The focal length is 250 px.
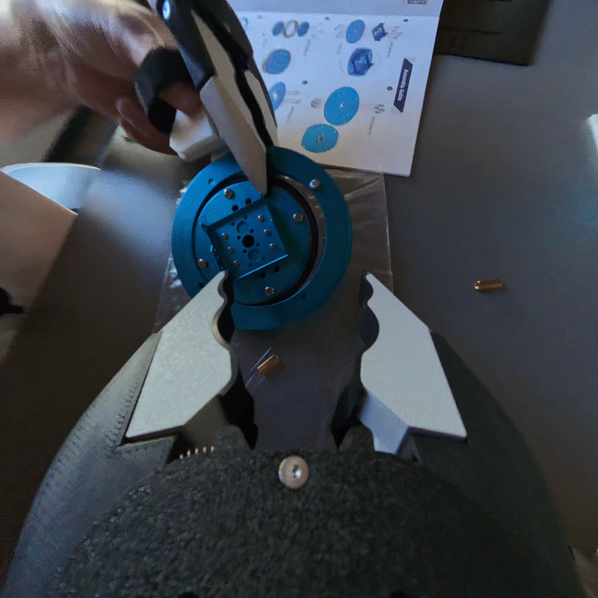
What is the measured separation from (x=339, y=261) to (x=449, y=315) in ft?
0.284

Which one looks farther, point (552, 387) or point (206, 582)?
point (552, 387)

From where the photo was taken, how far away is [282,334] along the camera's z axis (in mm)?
178

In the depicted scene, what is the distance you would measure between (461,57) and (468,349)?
0.288 meters

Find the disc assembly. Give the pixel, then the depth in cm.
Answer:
[262,239], 16.3 cm

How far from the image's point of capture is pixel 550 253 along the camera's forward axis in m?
0.179

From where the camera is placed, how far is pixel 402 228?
0.196 m

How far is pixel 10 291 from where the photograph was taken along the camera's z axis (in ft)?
0.652

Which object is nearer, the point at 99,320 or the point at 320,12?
the point at 99,320

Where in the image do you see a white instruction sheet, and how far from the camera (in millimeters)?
(356, 81), 249 millimeters

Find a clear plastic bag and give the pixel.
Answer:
(365, 220)

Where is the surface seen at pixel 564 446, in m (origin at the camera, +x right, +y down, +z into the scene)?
(0.152, 0.084, 0.143)

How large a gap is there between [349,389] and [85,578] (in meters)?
0.141

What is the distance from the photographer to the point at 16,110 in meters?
0.218

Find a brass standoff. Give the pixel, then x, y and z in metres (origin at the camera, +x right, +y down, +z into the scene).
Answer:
(268,364), at (-0.020, 0.043, 0.167)

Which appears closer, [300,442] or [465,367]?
[465,367]

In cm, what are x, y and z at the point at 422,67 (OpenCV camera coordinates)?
(12.0, -22.6, 24.5)

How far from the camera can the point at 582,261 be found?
17.4cm

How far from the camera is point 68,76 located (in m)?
0.188

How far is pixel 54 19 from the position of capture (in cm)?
16.8

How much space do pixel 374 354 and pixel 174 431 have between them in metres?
0.060
